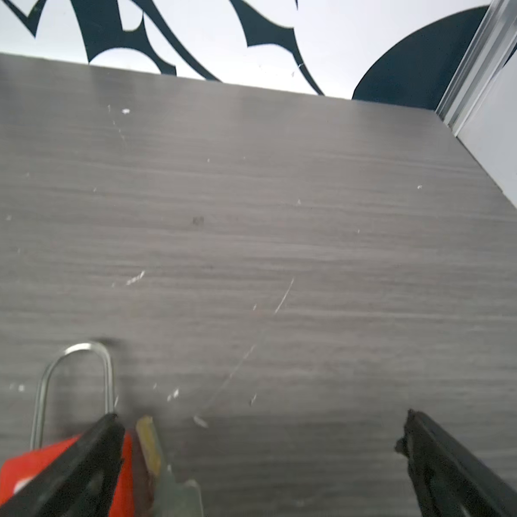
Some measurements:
Lining my fingers up with the padlock at [18, 471] takes a sideways move of 8.5 centimeters left.
For the fingers to point right at the padlock at [18, 471], the wrist-cam view says move down.
The camera is separated from the padlock at [18, 471] by 10.0 centimeters.
